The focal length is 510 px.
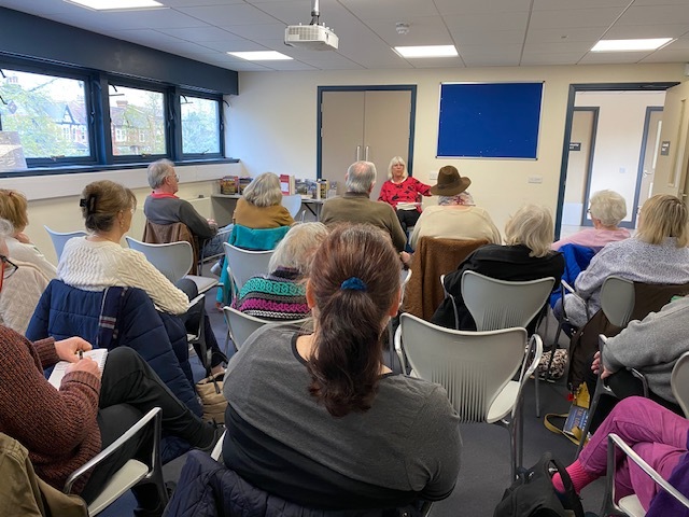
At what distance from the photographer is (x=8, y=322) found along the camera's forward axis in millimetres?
2021

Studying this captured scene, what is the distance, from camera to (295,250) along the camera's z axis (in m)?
2.08

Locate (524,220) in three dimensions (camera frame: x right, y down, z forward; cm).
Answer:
(93, -20, 261)

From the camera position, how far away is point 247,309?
6.93ft

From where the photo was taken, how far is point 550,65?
6129mm

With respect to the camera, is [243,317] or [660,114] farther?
[660,114]

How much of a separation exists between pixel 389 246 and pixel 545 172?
6.02 m

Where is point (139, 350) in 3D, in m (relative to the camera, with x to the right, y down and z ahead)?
(-0.77, 0.34, 1.89)

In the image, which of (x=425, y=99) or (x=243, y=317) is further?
(x=425, y=99)

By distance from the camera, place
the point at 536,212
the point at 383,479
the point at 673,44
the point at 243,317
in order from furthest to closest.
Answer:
1. the point at 673,44
2. the point at 536,212
3. the point at 243,317
4. the point at 383,479

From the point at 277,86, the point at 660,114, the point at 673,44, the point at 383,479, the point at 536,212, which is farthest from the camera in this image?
the point at 660,114

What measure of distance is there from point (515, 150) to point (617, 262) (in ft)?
14.1

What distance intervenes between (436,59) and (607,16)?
230cm

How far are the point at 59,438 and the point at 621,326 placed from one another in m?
2.32

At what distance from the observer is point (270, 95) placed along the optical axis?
738 cm

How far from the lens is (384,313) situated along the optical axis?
99 centimetres

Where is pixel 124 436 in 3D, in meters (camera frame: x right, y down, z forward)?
(-0.59, 0.47, 1.35)

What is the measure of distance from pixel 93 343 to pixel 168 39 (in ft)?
13.8

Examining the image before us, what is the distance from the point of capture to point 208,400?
242 cm

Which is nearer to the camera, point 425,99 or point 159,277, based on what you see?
point 159,277

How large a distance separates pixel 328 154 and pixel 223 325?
3.85 m

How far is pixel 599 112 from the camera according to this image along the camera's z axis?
909 cm

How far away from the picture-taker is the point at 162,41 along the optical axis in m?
5.21
